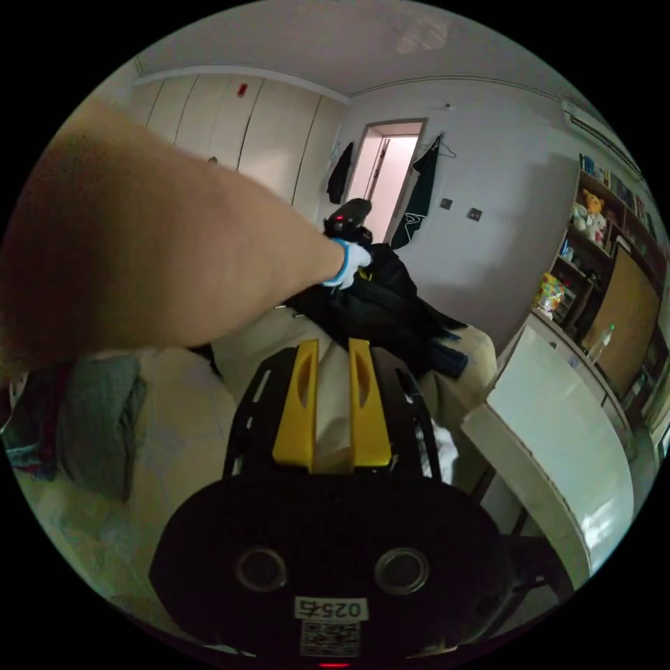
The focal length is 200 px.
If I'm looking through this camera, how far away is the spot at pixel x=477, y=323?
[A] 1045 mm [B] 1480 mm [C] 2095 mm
[B] 1480 mm
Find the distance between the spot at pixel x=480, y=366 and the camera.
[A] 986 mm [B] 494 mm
[B] 494 mm
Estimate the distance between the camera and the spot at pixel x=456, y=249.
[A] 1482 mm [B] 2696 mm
[A] 1482 mm
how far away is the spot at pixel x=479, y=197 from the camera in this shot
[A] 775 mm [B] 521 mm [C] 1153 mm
[C] 1153 mm
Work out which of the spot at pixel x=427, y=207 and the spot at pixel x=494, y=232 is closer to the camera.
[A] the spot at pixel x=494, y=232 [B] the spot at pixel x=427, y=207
[A] the spot at pixel x=494, y=232
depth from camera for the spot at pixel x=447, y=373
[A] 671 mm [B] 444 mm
[B] 444 mm
